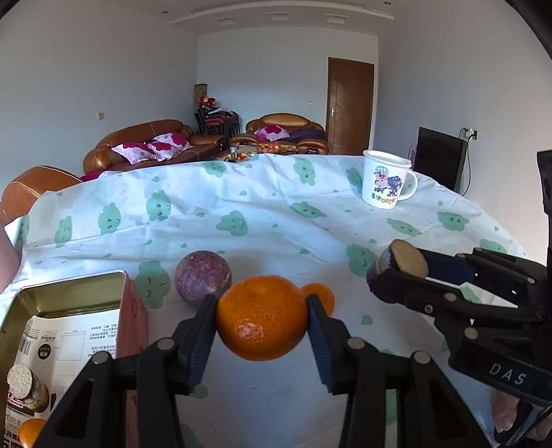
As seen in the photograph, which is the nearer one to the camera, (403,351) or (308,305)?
(308,305)

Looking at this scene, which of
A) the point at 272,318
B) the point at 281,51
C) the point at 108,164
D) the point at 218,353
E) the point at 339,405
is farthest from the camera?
the point at 281,51

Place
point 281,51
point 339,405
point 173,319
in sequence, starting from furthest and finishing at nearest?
point 281,51 > point 173,319 > point 339,405

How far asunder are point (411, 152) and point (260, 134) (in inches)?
89.20

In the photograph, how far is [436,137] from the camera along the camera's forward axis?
1.448 m

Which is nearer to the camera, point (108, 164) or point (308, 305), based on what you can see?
point (308, 305)

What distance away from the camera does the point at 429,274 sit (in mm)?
133

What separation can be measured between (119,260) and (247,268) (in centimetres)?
16.1

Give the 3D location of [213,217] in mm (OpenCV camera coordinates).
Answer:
(-97, -11, 348)

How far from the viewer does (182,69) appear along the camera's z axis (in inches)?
131.05

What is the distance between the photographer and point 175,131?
3081 mm

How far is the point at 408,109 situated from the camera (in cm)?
250.1

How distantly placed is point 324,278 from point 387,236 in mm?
147

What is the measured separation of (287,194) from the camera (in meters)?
0.427

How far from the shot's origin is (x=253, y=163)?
41.8cm

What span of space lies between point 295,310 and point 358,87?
4640mm

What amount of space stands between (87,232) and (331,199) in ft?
1.454

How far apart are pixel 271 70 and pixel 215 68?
1.144 meters

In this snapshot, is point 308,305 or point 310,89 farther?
point 310,89

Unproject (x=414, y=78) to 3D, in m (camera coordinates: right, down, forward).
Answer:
(1.834, -1.943, 2.152)

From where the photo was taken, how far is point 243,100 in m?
3.978

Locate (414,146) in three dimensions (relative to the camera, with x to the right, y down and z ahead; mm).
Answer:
(1454, -835, 1989)

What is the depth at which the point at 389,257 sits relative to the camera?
0.126m
